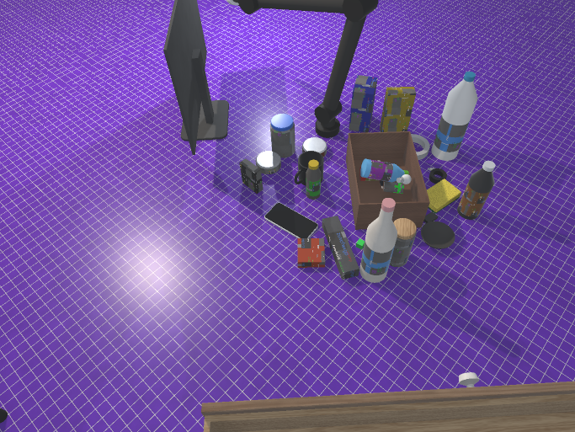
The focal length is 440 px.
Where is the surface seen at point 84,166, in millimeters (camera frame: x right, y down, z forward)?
(-705, -173, 1540)

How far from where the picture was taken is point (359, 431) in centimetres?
62.5

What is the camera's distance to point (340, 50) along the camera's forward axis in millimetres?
1304

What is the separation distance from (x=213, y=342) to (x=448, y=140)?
0.963 m

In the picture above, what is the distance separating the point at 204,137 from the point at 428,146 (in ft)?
2.590

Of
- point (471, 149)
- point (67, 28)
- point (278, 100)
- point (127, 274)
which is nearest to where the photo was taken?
point (127, 274)

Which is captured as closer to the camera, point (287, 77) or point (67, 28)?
point (287, 77)

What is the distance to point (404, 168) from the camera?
1.478 m

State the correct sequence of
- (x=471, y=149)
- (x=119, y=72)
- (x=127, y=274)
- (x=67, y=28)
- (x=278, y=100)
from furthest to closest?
1. (x=67, y=28)
2. (x=119, y=72)
3. (x=278, y=100)
4. (x=471, y=149)
5. (x=127, y=274)

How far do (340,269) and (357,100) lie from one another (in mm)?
619

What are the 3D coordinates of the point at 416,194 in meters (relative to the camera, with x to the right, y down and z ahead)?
(0.399, -0.065, 1.357)

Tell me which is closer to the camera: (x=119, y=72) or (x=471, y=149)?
(x=471, y=149)

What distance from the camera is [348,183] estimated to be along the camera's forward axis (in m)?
1.450

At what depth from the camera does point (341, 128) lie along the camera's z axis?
1.618m

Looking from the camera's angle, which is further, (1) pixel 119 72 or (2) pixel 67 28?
(2) pixel 67 28

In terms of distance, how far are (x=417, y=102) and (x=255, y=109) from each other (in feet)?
2.069

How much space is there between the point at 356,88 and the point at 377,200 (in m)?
0.398

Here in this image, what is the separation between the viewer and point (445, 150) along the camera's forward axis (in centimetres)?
146.4

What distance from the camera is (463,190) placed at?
141.3cm

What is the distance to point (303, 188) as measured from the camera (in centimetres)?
144.3

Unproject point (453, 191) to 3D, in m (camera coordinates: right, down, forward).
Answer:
(0.522, -0.077, 1.377)

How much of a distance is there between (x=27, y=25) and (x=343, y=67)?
5.627ft

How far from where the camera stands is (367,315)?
1.160 metres
